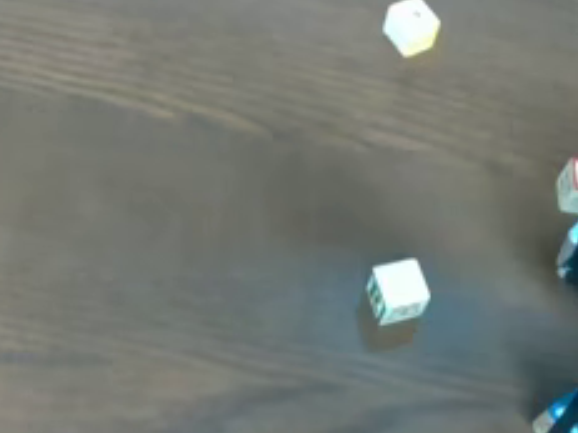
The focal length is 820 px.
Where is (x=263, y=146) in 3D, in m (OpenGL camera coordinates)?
(-0.015, 0.049, -0.592)

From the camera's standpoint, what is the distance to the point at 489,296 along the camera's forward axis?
0.545 m

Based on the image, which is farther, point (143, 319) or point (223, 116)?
point (223, 116)

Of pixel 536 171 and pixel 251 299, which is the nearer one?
pixel 251 299

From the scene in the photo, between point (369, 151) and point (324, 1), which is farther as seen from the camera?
point (324, 1)

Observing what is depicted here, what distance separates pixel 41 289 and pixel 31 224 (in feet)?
0.151

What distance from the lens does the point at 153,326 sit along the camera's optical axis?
0.518 metres

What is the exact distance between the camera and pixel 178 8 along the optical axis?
0.650 meters

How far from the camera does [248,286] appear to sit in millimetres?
536

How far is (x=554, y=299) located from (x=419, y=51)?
0.746 feet

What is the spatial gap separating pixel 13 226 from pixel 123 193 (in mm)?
69

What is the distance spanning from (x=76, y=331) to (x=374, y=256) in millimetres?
192

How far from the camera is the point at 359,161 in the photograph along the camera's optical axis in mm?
592

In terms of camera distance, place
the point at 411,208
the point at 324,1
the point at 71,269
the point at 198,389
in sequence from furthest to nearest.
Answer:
the point at 324,1 > the point at 411,208 > the point at 71,269 > the point at 198,389

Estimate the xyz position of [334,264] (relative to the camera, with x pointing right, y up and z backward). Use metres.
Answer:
(0.031, -0.032, -0.548)

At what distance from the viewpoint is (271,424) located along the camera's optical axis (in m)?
0.492

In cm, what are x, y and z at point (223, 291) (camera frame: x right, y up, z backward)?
(-3.9, -4.8, -53.3)

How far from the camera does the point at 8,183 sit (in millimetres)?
560

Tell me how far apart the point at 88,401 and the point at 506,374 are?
0.257 m

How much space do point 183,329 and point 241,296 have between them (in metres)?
0.041

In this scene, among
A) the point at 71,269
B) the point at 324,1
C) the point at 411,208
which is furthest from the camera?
the point at 324,1

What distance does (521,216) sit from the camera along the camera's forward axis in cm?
58.1

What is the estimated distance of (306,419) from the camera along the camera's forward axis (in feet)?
1.623
